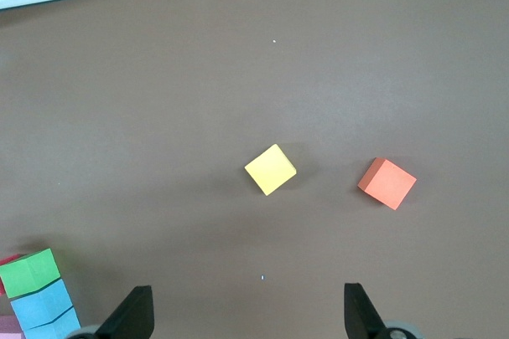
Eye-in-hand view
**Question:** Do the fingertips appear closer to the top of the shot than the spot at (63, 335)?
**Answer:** Yes.

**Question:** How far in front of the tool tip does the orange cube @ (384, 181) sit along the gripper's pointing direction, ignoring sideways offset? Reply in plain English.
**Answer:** The fingertips would draw level with the orange cube @ (384, 181) after a forward move of 362 millimeters.

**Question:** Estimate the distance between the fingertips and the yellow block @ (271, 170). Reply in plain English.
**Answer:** From the end effector fingertips to the yellow block @ (271, 170) it is 371 millimeters.

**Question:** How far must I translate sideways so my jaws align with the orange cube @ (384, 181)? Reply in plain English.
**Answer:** I need to move sideways to line up with the orange cube @ (384, 181), and the move is 199 millimeters right.

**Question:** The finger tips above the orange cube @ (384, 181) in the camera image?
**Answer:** No.

